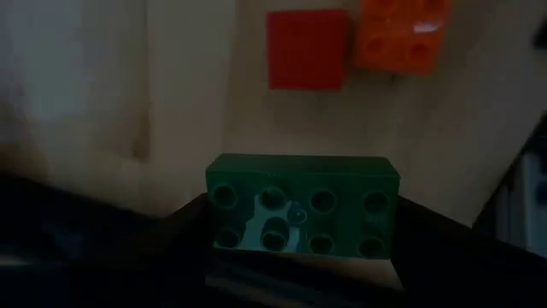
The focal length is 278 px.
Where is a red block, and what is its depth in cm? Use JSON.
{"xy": [308, 49], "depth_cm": 11.0}
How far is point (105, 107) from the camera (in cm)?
17.8
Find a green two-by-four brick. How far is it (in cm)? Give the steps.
Pixel: (304, 205)
Edges: (207, 197), (395, 209)
Span in pixels = sqrt((395 - 207)^2 + (209 - 197)^2) = 188 px
Real span: about 5.9 cm
Distance from the camera = focal length * real span / span in pixels = 278 * 5.9 / 188 = 8.7 cm
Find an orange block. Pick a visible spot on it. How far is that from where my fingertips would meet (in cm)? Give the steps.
Where the fingertips would meet: pixel (301, 205), depth: about 11.0 cm
Orange block: pixel (400, 34), depth: about 10.6 cm
Forward = object depth - fingertip depth = 10.6 - 11.0 = -0.4 cm
Right of the fingertips: about 3.8 cm
Down from the fingertips: about -6.6 cm
Total distance = sqrt(forward^2 + right^2 + down^2) = sqrt((-0.4)^2 + 3.8^2 + (-6.6)^2) = 7.6 cm
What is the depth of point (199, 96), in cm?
16.1
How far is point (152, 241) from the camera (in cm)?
6.6
